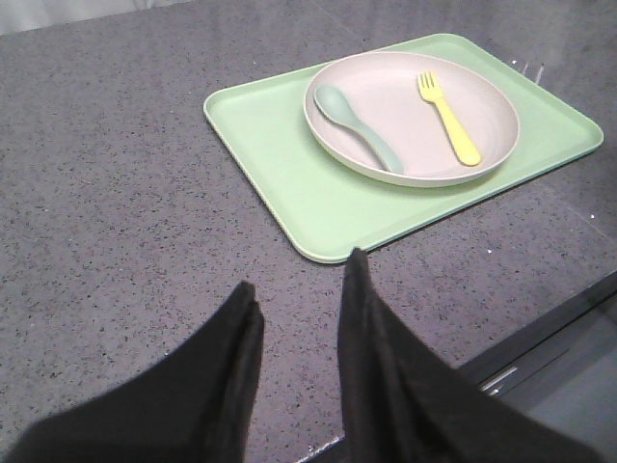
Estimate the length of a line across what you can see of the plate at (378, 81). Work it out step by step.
True size ≈ 22.0 cm
Opposite edges: (304, 104), (518, 135)
Apparent size = √((518 − 304)² + (135 − 104)²) = 216 px
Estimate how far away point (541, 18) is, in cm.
71.2
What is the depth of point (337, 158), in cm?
45.5
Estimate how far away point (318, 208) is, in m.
0.431
